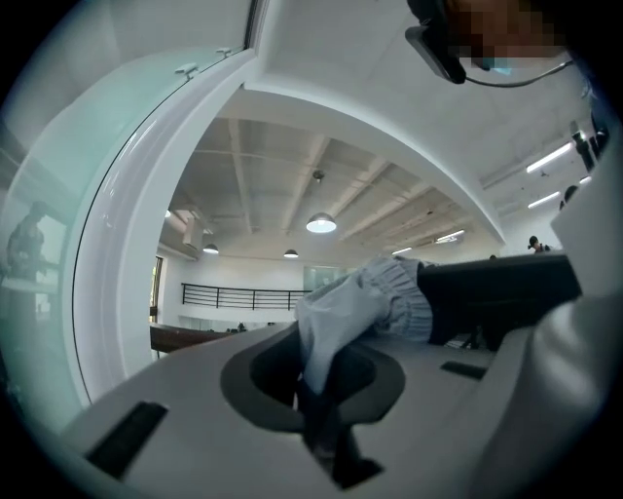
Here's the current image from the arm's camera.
distance from camera to the point at [190, 275]? Give it in m. Reply in plain English.
=> It's roughly 4.77 m from the lens.
Is it more than 3 m from the camera to the point at [179, 302]? Yes or no?
=> yes
how far the point at [190, 275] from the point at [179, 302]
Give it in m. Reply in plain English.
=> 1.18 m or so.
